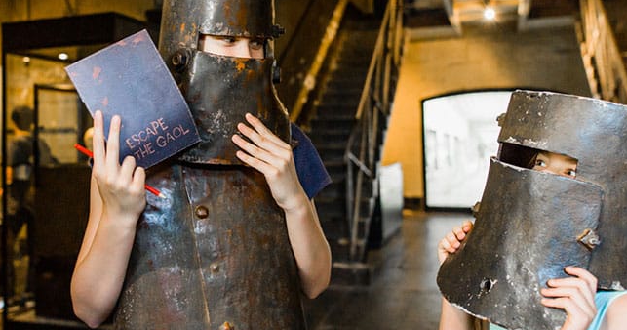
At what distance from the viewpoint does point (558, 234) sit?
1.17 m

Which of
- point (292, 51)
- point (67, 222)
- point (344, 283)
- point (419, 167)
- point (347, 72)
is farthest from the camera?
point (419, 167)

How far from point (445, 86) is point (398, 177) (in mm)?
2892

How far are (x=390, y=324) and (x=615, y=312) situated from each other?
3686mm

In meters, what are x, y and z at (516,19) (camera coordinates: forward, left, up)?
(10.48, -3.65, 2.62)

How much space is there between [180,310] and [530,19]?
376 inches

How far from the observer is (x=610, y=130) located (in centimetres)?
116

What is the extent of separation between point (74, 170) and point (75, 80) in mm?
2840

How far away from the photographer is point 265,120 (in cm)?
154

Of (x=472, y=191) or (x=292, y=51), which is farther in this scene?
(x=472, y=191)

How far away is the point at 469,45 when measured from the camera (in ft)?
35.8

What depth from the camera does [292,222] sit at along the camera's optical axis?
153 cm

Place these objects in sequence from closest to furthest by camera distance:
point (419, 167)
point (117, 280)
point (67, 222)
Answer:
point (117, 280) < point (67, 222) < point (419, 167)

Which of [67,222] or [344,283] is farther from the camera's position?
[344,283]

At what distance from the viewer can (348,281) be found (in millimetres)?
5848

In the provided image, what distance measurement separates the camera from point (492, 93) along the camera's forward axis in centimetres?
1079

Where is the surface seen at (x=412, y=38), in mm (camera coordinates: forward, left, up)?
(11068, -1880, 2387)

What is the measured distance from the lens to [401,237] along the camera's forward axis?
8506 millimetres

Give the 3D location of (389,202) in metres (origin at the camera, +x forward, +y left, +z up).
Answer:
(8.32, -1.07, -0.53)

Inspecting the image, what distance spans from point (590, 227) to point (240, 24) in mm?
945

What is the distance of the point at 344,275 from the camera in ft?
19.3

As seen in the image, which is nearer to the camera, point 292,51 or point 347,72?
point 292,51

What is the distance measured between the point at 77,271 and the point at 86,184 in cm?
262
